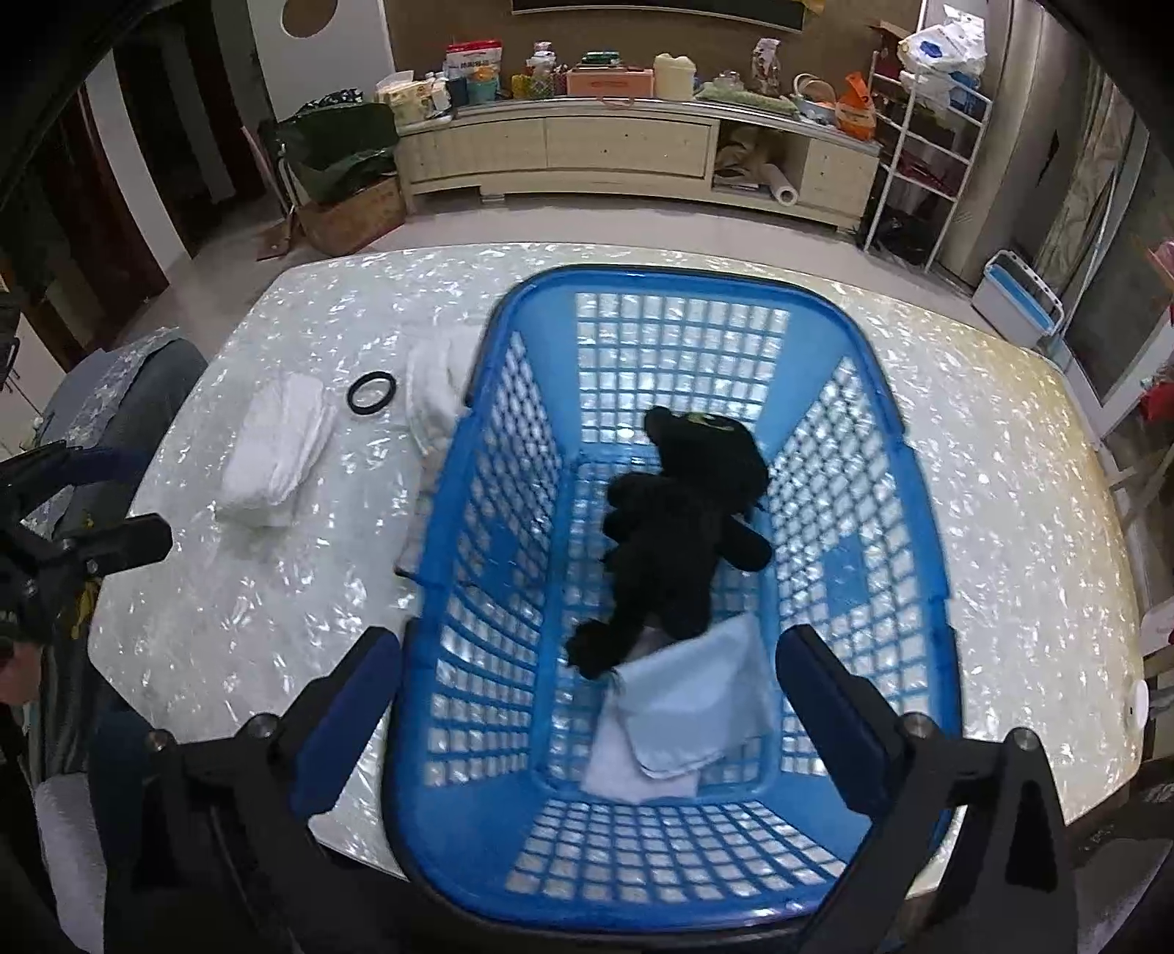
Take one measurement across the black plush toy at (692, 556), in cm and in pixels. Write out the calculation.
True size ≈ 9.0 cm
Edge pixels: (604, 534), (756, 572)
Size in pixels = sqrt((756 - 604)^2 + (572 - 534)^2) = 157 px
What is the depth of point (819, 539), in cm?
22.0
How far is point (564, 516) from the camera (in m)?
0.28
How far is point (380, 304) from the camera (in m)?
0.41
